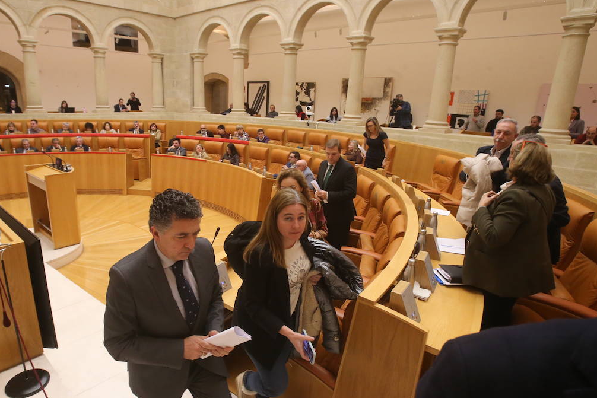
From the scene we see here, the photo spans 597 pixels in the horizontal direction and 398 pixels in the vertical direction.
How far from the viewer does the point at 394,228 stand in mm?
3008

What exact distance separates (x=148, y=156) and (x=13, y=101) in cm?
712

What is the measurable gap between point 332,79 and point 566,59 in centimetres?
820

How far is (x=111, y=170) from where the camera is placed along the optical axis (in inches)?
307

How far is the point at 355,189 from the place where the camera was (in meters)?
3.66

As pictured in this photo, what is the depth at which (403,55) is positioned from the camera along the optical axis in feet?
41.8

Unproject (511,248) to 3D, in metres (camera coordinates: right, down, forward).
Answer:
(1.12, 0.26, 2.12)

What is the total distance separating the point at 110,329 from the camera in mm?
1488

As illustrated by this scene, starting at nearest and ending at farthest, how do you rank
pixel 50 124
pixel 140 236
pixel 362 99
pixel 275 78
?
pixel 140 236 → pixel 50 124 → pixel 362 99 → pixel 275 78

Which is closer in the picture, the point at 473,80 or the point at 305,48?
the point at 473,80

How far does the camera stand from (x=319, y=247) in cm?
201

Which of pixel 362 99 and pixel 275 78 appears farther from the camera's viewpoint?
pixel 275 78

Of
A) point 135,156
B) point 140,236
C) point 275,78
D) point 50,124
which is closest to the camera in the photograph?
point 140,236

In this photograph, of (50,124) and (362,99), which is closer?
(50,124)

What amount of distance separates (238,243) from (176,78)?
13.8 metres

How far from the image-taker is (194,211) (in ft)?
4.92

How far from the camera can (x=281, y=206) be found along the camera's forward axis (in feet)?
6.00

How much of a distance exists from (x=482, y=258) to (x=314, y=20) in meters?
14.0

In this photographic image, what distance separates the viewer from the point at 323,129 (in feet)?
34.0

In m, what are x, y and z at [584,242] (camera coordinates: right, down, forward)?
(2.15, 0.34, 3.08)

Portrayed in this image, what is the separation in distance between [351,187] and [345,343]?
1981 millimetres

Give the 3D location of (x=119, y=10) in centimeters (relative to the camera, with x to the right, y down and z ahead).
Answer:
(-636, -667, 1271)

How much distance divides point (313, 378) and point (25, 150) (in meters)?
8.26
